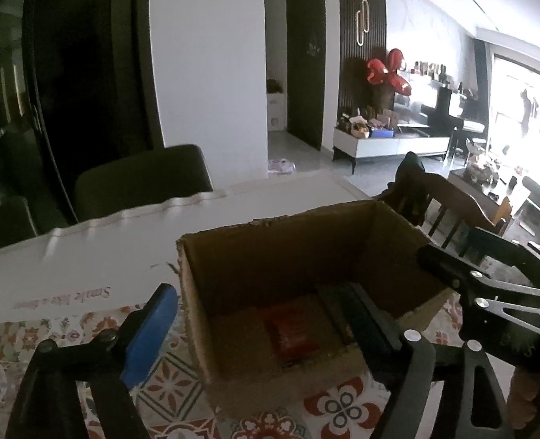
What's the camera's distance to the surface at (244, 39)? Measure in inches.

39

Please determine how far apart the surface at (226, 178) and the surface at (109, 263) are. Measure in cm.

111

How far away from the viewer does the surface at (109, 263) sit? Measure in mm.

384

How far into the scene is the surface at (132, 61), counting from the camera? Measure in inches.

36

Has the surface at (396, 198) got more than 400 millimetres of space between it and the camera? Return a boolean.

true

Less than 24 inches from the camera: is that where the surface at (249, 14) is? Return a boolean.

false

